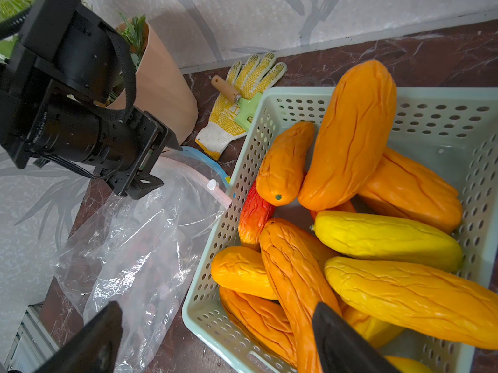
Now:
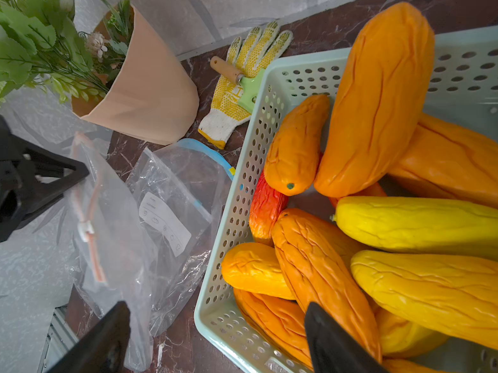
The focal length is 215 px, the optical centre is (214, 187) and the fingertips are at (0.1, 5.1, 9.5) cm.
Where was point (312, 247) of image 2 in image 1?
[294, 251]
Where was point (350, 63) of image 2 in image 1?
[333, 101]
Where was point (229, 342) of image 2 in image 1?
[214, 337]
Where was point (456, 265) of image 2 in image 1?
[404, 269]
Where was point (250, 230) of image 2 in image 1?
[238, 235]
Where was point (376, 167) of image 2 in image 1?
[349, 187]
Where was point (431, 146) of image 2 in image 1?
[391, 175]
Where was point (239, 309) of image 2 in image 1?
[223, 307]
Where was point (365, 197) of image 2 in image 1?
[339, 211]
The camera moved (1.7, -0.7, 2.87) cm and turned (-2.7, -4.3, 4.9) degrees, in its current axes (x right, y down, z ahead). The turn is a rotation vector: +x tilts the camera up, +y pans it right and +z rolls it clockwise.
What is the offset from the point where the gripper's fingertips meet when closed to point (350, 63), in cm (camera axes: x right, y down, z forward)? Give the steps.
In image 1: (333, 101)
Lens distortion: small, but non-square pixels can throw off triangulation
Depth ≈ 19.3 cm
Right of the camera ≈ 12.3 cm
Down from the camera ≈ -10.5 cm
From the fingertips = (right, down, depth) - fingertips = (12.3, -10.5, 19.3) - (0.1, 5.1, 9.5) = (12.2, -15.6, 9.8) cm
Between the fingers? no
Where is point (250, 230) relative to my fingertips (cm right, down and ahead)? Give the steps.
In image 1: (238, 235)
Lens distortion: small
Corrected for the turn = (238, 235) rotated by (2.7, 4.3, -4.9) degrees = (258, 222)
Parallax in x = 258 - 250 = 8 px, too small to triangulate
Depth ≈ 32.7 cm
Right of the camera ≈ 5.4 cm
Down from the camera ≈ 6.0 cm
From the fingertips = (right, down, depth) - fingertips = (5.4, 6.0, 32.7) - (0.1, 5.1, 9.5) = (5.3, 0.9, 23.2) cm
Between the fingers? no
